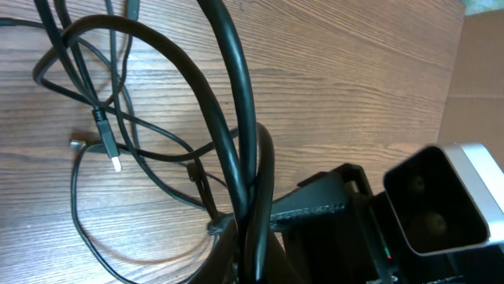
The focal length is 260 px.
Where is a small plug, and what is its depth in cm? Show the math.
Position in the image: (98, 113)
Edges: (98, 109), (118, 171)
Span in the image = sqrt((118 - 98)^2 + (171 - 109)^2) = 65 px
Real span ≈ 7.5 cm
Depth = focal length * real span / span in the image = 260 * 7.5 / 65 = 30.0 cm
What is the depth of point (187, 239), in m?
0.369
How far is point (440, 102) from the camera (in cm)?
70.6
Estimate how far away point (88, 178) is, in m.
0.287
